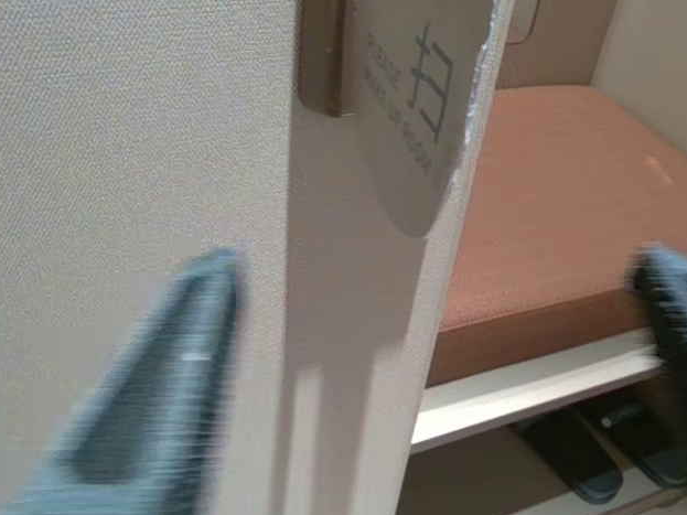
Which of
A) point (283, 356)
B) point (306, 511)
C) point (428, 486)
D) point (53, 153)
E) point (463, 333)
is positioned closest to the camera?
point (53, 153)

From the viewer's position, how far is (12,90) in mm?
250

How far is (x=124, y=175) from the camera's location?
11.30 inches

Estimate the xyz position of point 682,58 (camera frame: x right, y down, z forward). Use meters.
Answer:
(0.479, -0.280, 0.999)

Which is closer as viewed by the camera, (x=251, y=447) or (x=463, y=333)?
(x=251, y=447)

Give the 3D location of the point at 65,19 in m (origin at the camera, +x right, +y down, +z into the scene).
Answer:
(-0.092, -0.078, 0.245)

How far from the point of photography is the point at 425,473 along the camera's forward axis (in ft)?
3.49

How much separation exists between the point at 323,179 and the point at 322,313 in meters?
0.08

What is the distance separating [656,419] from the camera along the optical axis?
1.14m

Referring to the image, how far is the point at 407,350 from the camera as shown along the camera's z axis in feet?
1.43

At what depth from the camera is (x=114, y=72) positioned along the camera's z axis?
262 mm

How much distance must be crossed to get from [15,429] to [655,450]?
102.4 centimetres

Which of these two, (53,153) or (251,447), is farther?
(251,447)

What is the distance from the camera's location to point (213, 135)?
0.962 feet

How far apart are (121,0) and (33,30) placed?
0.03 metres

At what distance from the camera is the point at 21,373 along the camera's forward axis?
1.053ft

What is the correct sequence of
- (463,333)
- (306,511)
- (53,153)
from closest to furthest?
(53,153), (306,511), (463,333)

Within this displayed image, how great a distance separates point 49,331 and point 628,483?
3.302ft

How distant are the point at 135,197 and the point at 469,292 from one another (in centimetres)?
47.8

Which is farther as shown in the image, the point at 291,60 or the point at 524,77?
the point at 524,77

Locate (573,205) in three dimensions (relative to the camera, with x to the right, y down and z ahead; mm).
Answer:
(281, -63, 863)

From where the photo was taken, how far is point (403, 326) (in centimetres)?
42.0

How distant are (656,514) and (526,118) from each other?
2.225 ft
